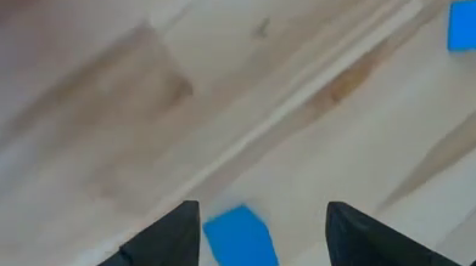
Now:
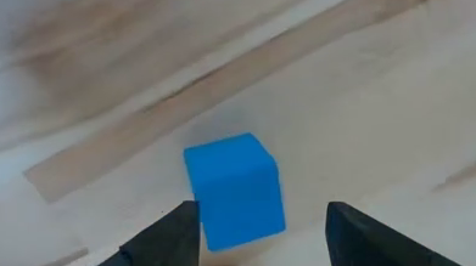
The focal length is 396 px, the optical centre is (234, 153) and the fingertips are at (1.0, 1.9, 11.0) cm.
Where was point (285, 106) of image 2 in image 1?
[264, 183]
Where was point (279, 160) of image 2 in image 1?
[266, 219]
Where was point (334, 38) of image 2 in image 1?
[287, 136]
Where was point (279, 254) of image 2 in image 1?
out of view
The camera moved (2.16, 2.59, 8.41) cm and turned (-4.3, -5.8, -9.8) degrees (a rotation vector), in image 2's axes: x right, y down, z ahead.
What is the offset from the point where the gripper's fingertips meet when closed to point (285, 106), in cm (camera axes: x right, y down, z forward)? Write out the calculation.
Same point in image 1: (264, 183)
Lens distortion: small
Corrected for the turn = (264, 183) rotated by (4.3, 5.8, 9.8) degrees = (301, 162)
Disparity in y = 162 - 106 = 56 px
Pixels from centre = 162 - 153 = 9 px
Depth = (focal length * move down - pixels from centre * move ahead) / disparity = (396 * 2.59 - 9 * 8.41) / 56 = (1025.64 - 75.69) / 56 = 949.95 / 56 = 17.0 cm
Right of the camera = (x - centre x) * depth / focal length = (285 - 234) * 17.0 / 396 = 2.2 cm
Down from the camera = (y - centre y) * depth / focal length = (106 - 153) * 17.0 / 396 = -2.0 cm
From the fingertips = (right, down, depth) - fingertips = (2.2, -2.0, 17.0) - (1.0, 1.9, 11.0) = (1.2, -3.9, 6.0) cm
Is that point where the fingertips would close? no
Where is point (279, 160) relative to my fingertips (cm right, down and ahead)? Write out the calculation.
Same point in image 1: (266, 219)
Lens distortion: small
Corrected for the turn = (266, 219) rotated by (4.3, 5.8, 9.8) degrees = (297, 197)
Disparity in y = 197 - 160 = 37 px
Pixels from centre = 197 - 153 = 44 px
Depth = (focal length * move down - pixels from centre * move ahead) / disparity = (396 * 2.59 - 44 * 8.41) / 37 = (1025.64 - 370.04) / 37 = 655.6 / 37 = 17.7 cm
Right of the camera = (x - centre x) * depth / focal length = (279 - 234) * 17.7 / 396 = 2.0 cm
Down from the camera = (y - centre y) * depth / focal length = (160 - 153) * 17.7 / 396 = 0.3 cm
From the fingertips = (right, down, depth) - fingertips = (2.0, 0.3, 17.7) - (1.0, 1.9, 11.0) = (1.0, -1.6, 6.7) cm
Is that point where the fingertips would close? no
